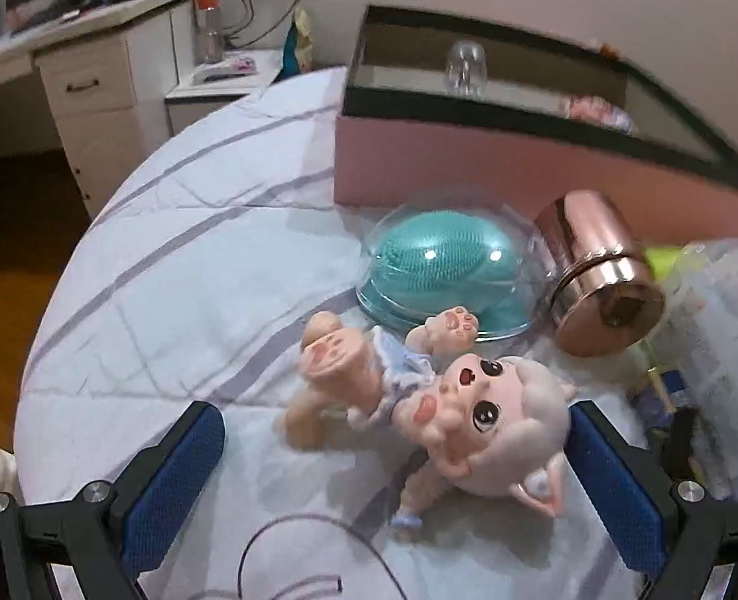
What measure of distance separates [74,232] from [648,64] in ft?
7.220

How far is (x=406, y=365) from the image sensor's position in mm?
103

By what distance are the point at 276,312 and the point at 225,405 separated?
0.039 m

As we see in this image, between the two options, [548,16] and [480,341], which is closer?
[480,341]

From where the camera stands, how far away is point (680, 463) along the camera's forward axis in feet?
0.304

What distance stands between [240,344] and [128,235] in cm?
8.5

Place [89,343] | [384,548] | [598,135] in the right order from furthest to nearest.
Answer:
1. [598,135]
2. [89,343]
3. [384,548]

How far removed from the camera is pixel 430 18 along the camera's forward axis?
30.2 centimetres

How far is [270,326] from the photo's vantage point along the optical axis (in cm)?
13.7

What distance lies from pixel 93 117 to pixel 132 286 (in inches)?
39.56

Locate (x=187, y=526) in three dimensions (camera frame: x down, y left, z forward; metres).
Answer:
(0.061, 0.050, 0.091)

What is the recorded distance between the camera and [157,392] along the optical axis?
11.6 centimetres

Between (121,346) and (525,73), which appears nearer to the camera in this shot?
(121,346)

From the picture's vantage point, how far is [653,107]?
11.02 inches

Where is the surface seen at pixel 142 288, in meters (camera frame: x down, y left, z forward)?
(-0.004, 0.088, 0.142)

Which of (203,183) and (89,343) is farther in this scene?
(203,183)

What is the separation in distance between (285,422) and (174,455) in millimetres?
38

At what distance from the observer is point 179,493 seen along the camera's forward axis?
3.21 inches

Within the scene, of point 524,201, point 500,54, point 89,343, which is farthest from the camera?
point 500,54

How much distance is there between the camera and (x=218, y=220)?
17.0cm

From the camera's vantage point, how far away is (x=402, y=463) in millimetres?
110

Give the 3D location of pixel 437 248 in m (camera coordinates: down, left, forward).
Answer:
(-0.017, -0.023, 0.134)

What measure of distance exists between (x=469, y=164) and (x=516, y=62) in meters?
0.240
